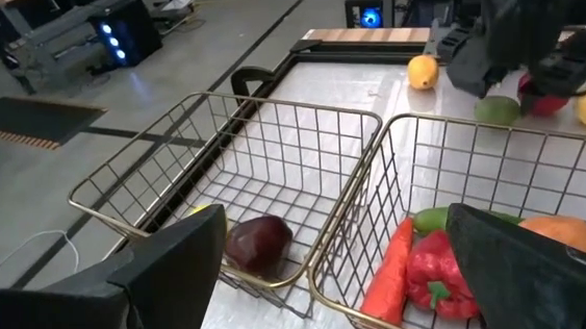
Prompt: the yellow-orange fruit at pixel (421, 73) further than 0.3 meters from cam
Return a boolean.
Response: true

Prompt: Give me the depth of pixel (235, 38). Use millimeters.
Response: ~3463 millimeters

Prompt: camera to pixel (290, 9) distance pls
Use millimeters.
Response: ~3770 millimeters

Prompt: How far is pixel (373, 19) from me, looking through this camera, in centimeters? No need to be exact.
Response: ~216 centimeters

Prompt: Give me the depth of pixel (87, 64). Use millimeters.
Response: ~3487 millimeters

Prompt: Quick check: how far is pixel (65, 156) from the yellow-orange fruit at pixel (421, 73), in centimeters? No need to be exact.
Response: ~254 centimeters

